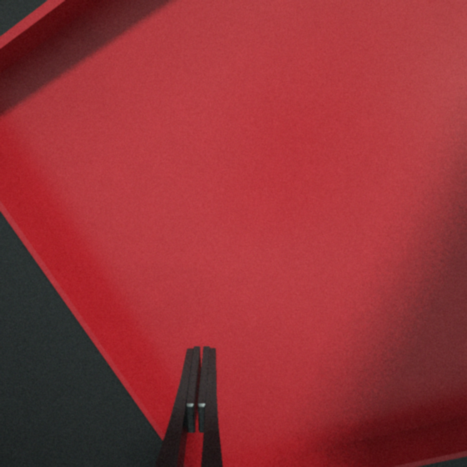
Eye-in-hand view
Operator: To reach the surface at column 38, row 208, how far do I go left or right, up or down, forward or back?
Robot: 9.2 cm left, then 2.6 cm up, then 9.1 cm forward
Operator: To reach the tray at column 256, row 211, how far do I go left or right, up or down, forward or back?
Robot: 2.3 cm right, then 3.0 cm up, then 7.2 cm forward
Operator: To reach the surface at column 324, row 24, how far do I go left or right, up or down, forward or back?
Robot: 4.8 cm right, then 11.0 cm up, then 6.7 cm forward
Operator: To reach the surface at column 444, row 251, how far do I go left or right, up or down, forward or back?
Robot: 11.0 cm right, then 1.5 cm up, then 5.7 cm forward
